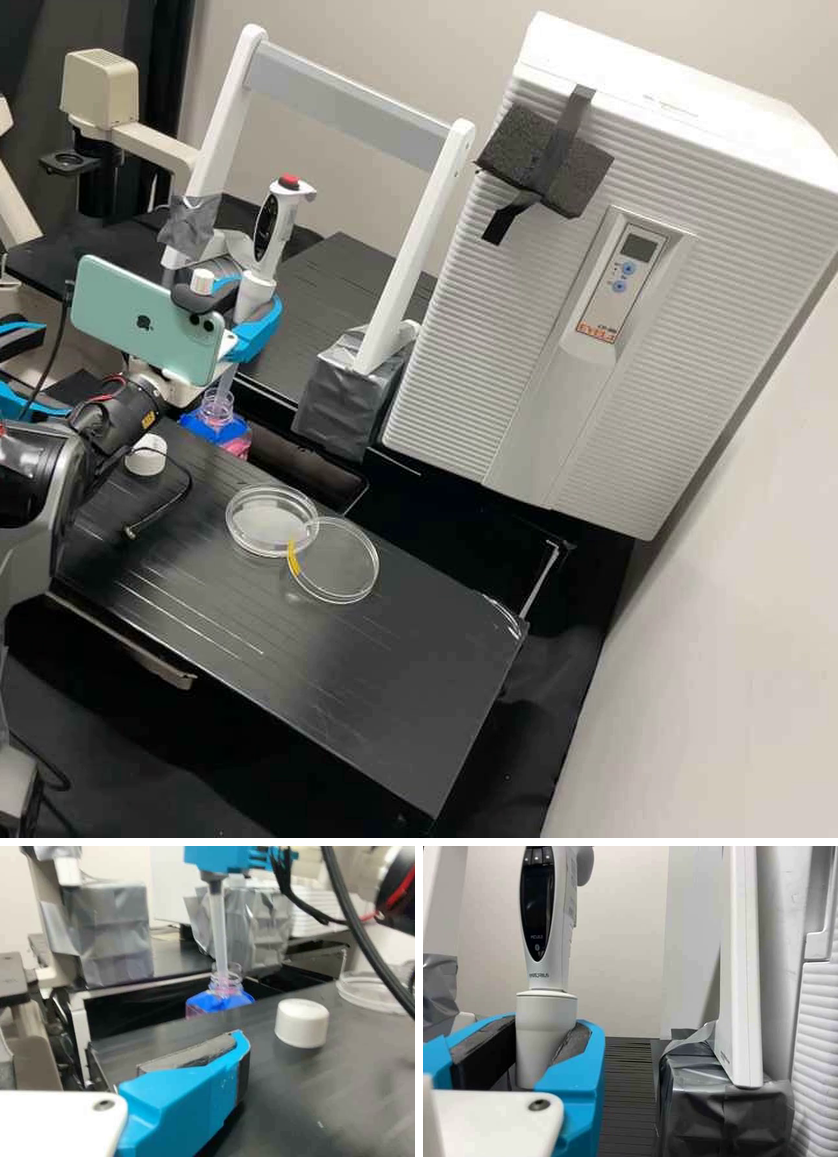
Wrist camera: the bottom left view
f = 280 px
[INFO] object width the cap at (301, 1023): 39 millimetres
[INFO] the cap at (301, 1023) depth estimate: 219 millimetres
